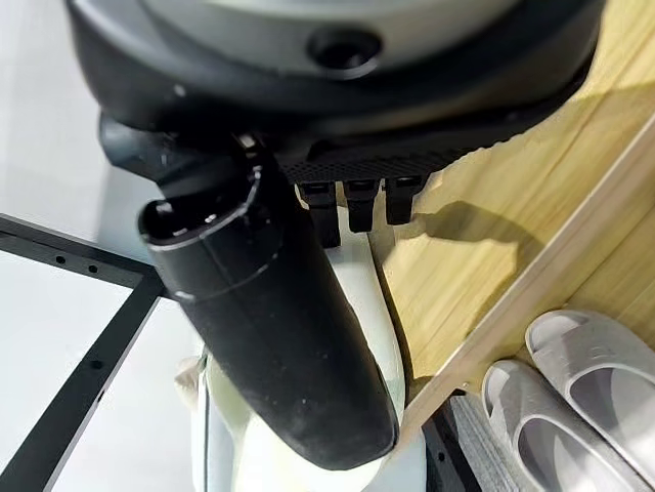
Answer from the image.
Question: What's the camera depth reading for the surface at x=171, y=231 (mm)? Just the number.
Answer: 56

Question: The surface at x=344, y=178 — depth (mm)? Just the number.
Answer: 78

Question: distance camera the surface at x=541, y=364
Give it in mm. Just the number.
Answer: 379

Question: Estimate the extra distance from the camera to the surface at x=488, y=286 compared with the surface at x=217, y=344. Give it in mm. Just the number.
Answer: 74

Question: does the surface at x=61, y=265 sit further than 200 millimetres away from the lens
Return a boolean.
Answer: True

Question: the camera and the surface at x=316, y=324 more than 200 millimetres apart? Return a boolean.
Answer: False

